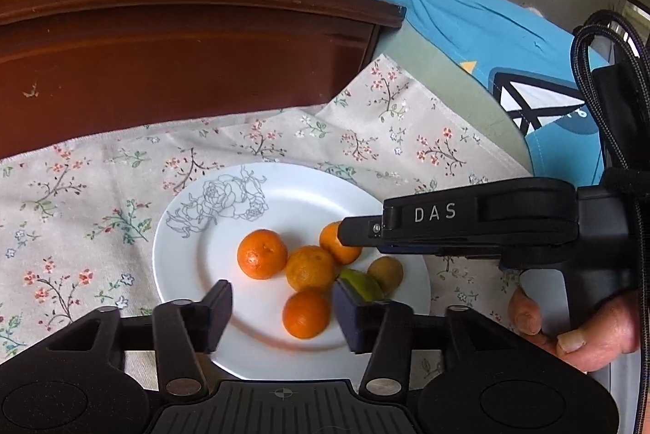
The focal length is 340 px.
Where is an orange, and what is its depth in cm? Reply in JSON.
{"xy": [307, 313], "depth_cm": 19.7}
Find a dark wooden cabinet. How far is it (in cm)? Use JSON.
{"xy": [146, 71], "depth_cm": 27.5}
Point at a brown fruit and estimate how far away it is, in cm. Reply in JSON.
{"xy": [385, 273], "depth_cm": 22.9}
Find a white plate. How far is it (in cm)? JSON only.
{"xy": [174, 255], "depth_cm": 21.8}
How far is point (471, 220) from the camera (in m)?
0.109
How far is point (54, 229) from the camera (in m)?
0.217
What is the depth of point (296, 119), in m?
0.384
